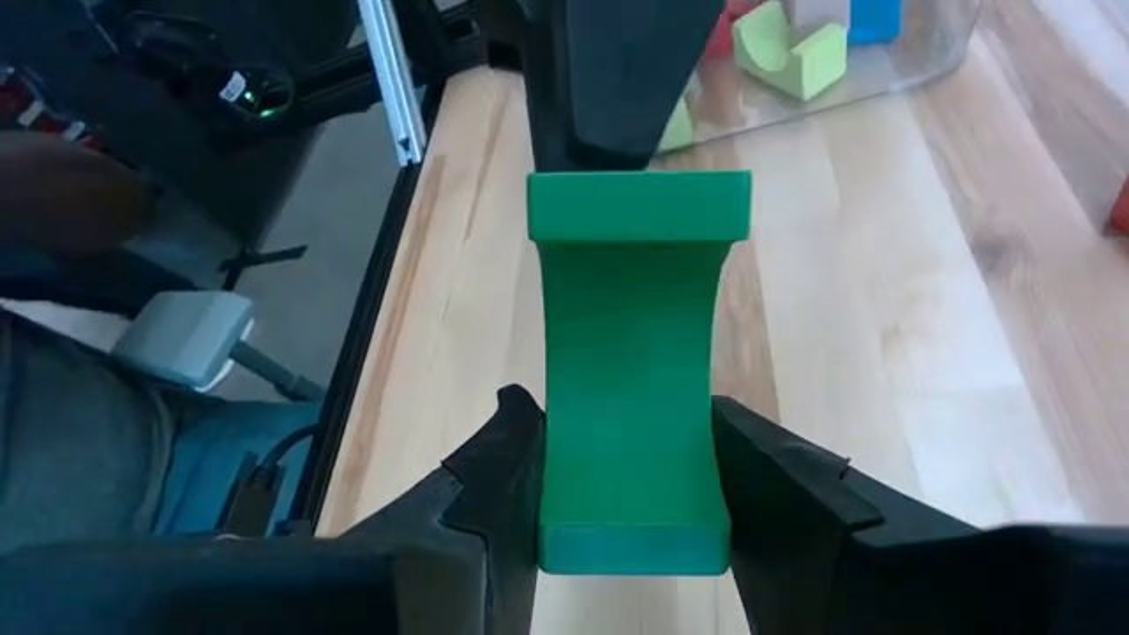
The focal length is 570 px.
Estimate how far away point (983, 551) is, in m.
0.042
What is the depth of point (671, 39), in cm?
7.9
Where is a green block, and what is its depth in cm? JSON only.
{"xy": [632, 230], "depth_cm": 8.5}
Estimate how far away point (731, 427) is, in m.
0.089
